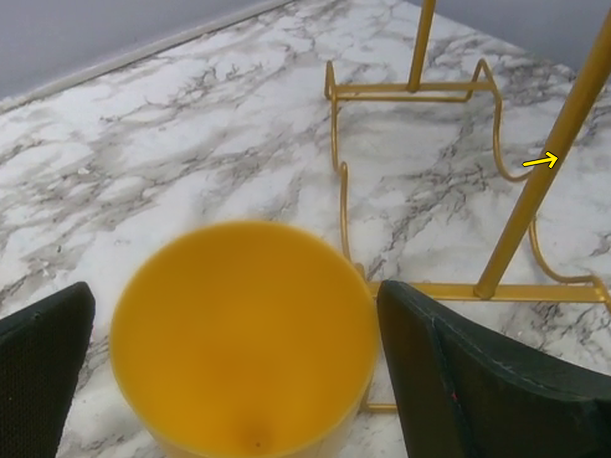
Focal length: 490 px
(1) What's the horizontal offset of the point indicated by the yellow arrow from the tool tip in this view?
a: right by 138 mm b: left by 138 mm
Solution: a
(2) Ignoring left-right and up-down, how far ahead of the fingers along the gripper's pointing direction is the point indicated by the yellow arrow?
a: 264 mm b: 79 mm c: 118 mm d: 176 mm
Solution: b
